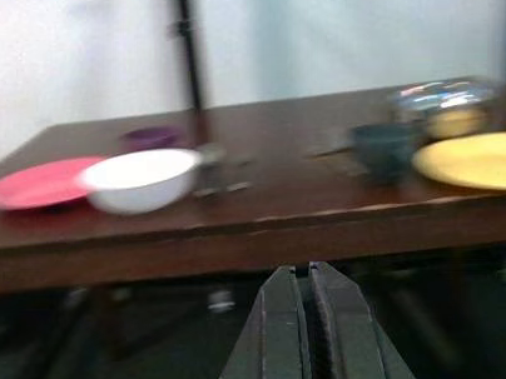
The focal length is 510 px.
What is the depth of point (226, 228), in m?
0.557
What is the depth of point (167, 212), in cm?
60.6
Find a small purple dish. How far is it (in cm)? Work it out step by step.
Location: (153, 134)
Endpoints: (123, 141), (182, 135)
Span in pixels = sqrt((182 - 123)^2 + (141 - 135)^2) = 59 px
Real span ≈ 8.9 cm
Depth = focal length * real span / span in pixels = 510 * 8.9 / 59 = 76.9 cm
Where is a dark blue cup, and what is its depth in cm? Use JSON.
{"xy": [390, 158], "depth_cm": 60.6}
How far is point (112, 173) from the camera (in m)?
0.655
